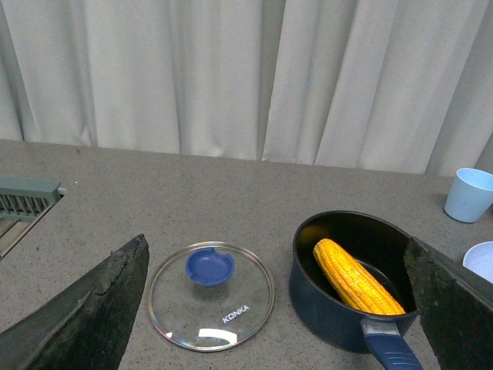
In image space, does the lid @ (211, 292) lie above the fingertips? No.
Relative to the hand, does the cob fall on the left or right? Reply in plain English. Easy: right.
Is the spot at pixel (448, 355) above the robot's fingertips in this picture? No.
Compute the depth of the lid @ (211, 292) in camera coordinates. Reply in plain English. I'd estimate 410 millimetres.
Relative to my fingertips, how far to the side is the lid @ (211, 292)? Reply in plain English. Just about 56 millimetres left.
